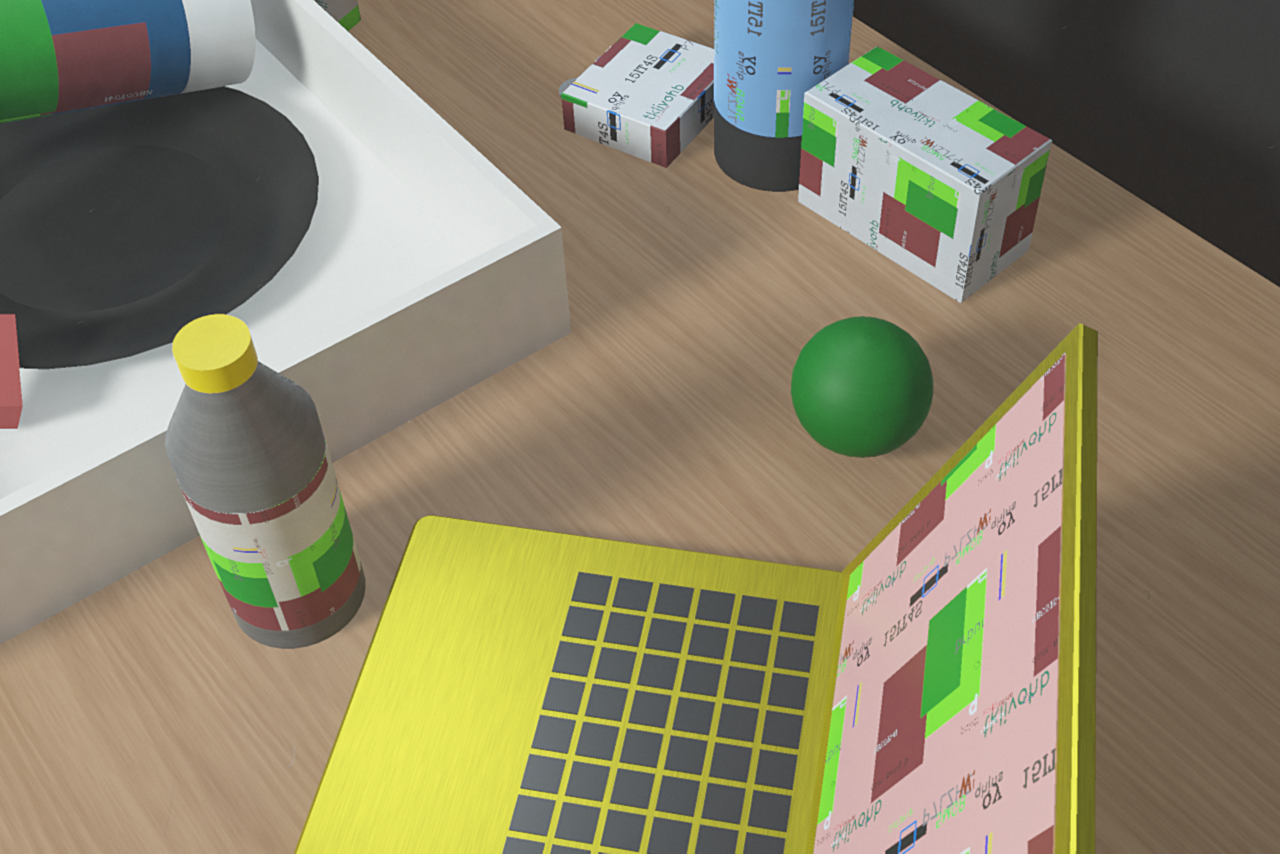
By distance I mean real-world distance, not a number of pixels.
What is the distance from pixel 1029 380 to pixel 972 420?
19.2 cm

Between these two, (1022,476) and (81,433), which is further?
(81,433)

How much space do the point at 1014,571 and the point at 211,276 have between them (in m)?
0.50

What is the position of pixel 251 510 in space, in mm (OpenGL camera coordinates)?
(-158, -34, -624)

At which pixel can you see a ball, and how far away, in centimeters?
(862, 387), 71.4 centimeters

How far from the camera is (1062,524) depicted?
0.51 m

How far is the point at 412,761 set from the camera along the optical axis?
648 millimetres

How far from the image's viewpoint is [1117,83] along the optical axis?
3.401 feet

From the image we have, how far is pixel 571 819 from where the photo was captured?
627 mm

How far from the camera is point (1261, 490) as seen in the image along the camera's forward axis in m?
0.74

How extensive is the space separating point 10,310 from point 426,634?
0.33 m

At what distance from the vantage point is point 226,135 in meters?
0.93

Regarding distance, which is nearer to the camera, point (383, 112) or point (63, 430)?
point (63, 430)

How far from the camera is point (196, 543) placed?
2.436 feet

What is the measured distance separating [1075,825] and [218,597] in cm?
43.1

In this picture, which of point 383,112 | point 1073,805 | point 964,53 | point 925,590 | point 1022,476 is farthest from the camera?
point 964,53

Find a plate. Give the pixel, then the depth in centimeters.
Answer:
(145, 220), 88.8 centimeters

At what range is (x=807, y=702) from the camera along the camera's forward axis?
25.98 inches

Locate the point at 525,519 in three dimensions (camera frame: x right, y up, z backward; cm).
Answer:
(-5.5, -4.5, -74.5)
